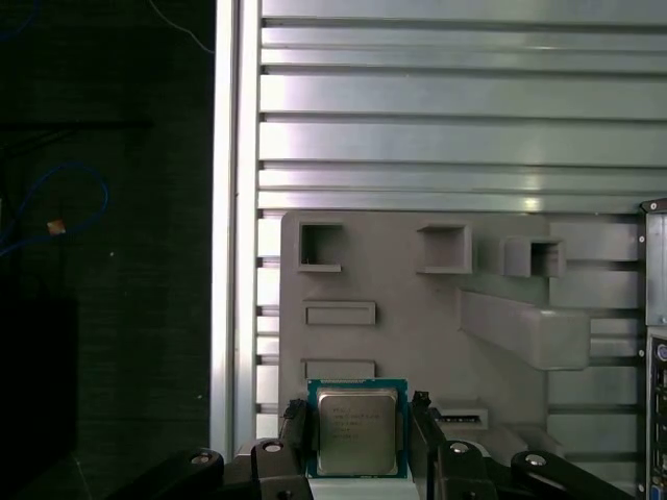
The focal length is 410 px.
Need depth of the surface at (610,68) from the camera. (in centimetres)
about 34.2 centimetres
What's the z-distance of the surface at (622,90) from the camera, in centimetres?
about 34.2 centimetres
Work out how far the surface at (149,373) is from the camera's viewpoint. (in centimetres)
about 118.5 centimetres
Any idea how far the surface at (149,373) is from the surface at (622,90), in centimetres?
about 123.8 centimetres
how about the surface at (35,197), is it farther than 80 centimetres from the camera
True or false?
true
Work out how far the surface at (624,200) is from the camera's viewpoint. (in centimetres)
about 34.2 centimetres
